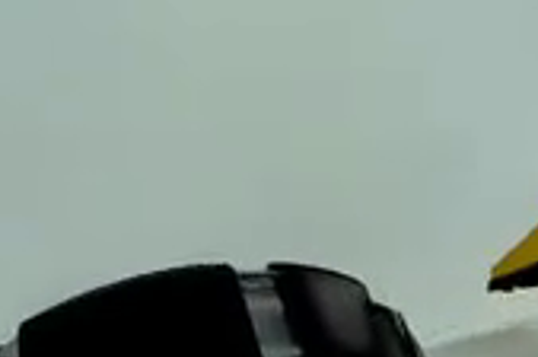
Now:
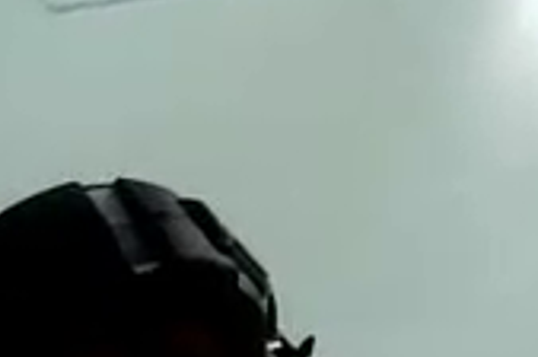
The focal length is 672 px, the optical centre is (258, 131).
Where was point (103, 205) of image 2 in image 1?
[256, 306]
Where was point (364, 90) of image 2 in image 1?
out of view
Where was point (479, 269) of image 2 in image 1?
out of view
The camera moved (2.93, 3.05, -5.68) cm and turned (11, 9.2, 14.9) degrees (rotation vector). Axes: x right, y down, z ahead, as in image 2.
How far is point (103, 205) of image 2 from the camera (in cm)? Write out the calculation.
Match in image 1: (256, 306)
Lens distortion: small
With the camera's turn undone = (256, 306) rotated by (-11, -9.2, -14.9) degrees = (211, 462)
Shift in y = 462 − 205 = 257 px
Pixels from centre = 462 − 131 = 331 px
Depth = (focal length × move down − pixels from centre × move ahead) / shift = (672 × 3.05 − 331 × (-5.68)) / 257 = (2049.6 − (-1880.08)) / 257 = 3929.68 / 257 = 15.3 cm
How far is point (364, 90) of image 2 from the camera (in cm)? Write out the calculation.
Match in image 1: out of view, so can't triangulate
Depth ≈ 40.9 cm
